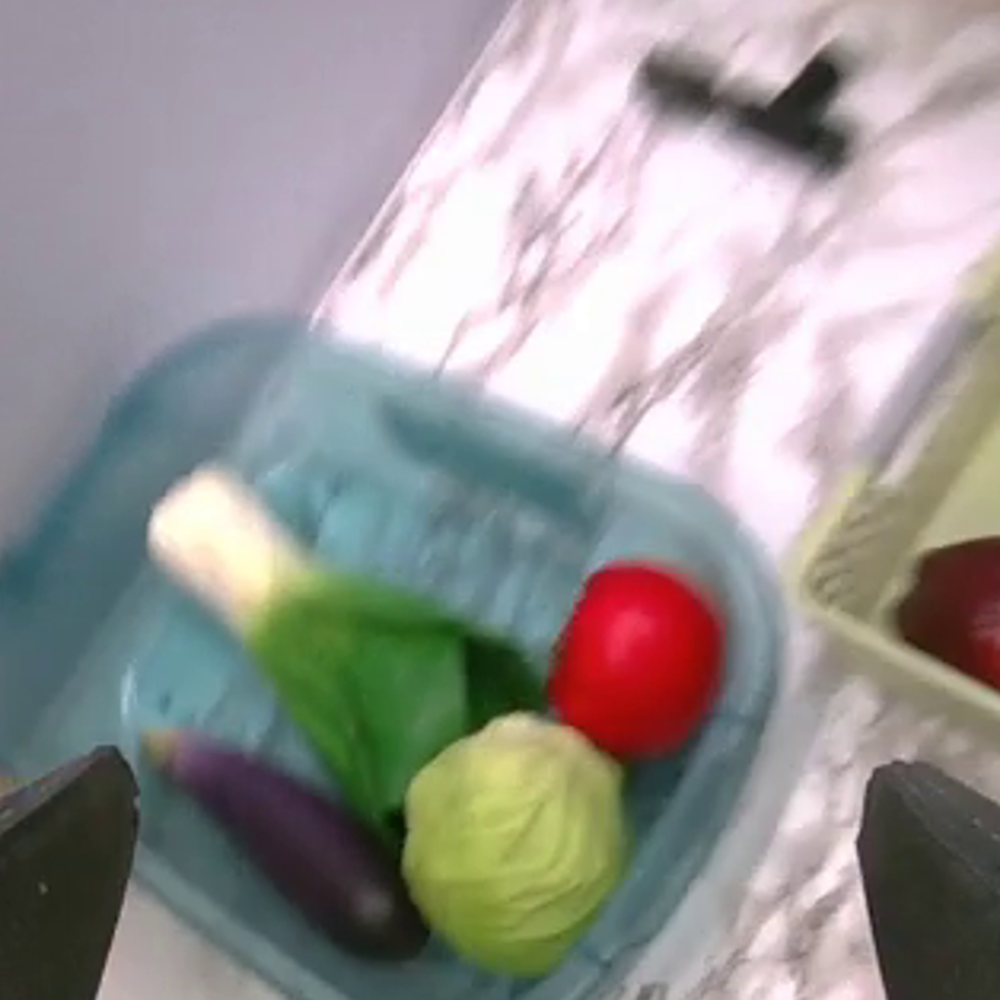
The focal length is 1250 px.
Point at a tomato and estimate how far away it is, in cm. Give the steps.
Location: (635, 657)
Opposite edges: (599, 746), (685, 575)
Apparent size = sqrt((685 - 599)^2 + (746 - 575)^2) = 191 px
Physical size ≈ 7.7 cm
Distance = focal length * physical size / apparent size = 1250 * 7.7 / 191 = 50.4 cm
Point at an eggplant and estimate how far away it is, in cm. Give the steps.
Location: (294, 832)
Opposite edges: (257, 869), (328, 796)
Apparent size = sqrt((328 - 257)^2 + (869 - 796)^2) = 102 px
Physical size ≈ 4.3 cm
Distance = focal length * physical size / apparent size = 1250 * 4.3 / 102 = 52.7 cm
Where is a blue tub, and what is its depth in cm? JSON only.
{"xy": [71, 609], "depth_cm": 63.5}
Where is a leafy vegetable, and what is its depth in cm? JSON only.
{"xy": [326, 641], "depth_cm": 54.1}
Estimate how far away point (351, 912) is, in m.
0.50
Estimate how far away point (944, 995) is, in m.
0.12
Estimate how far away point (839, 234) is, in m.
0.62
